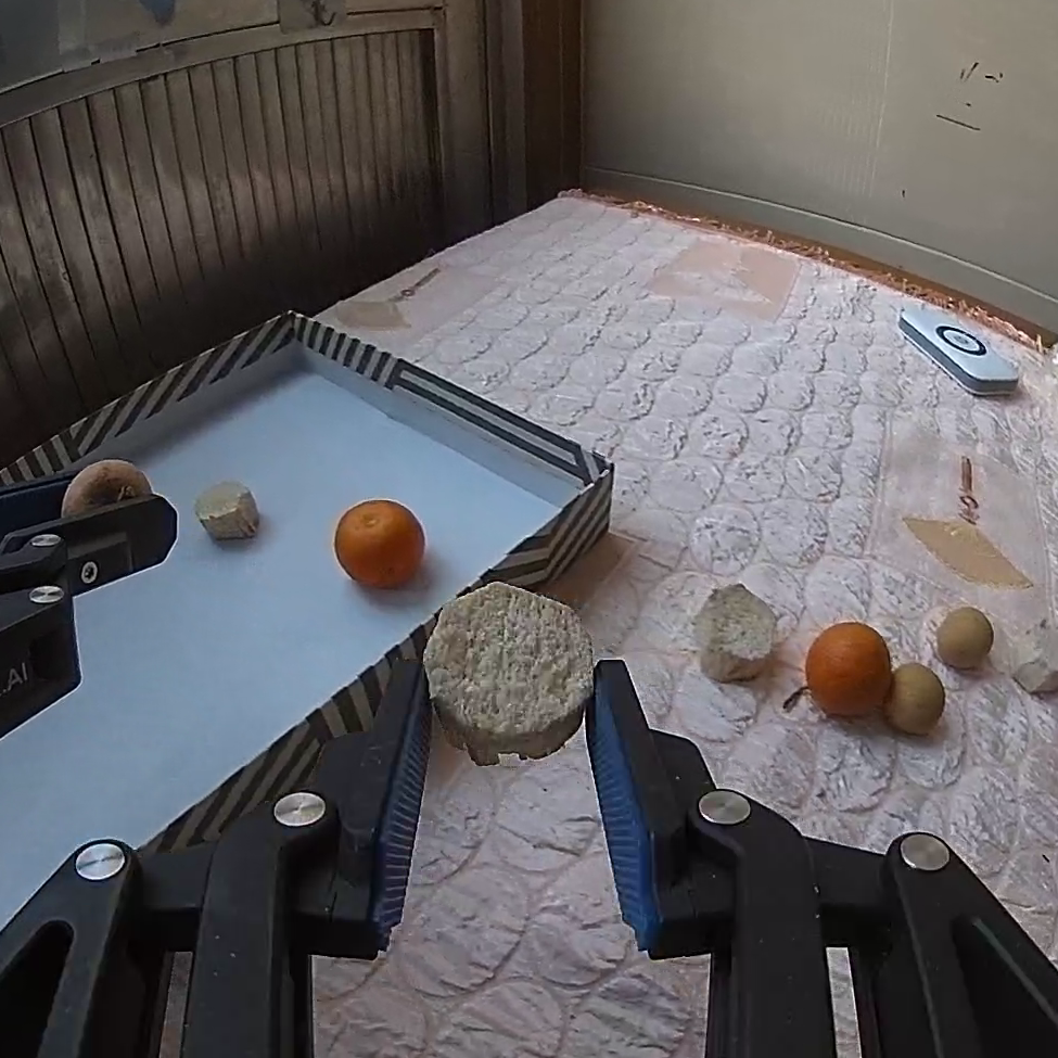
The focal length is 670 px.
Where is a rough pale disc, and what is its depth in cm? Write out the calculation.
Position in the image: (510, 671)
Endpoints: (429, 684), (593, 657)
Size in pixels = √((593 - 429)² + (684 - 657)²) = 166 px
Real size ≈ 2.9 cm
Depth = focal length · real size / size in pixels = 670 · 2.9 / 166 = 11.7 cm
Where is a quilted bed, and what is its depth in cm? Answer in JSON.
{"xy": [709, 394], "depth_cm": 35.5}
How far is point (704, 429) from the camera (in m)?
0.330
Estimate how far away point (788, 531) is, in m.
0.275
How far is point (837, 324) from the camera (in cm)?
42.6
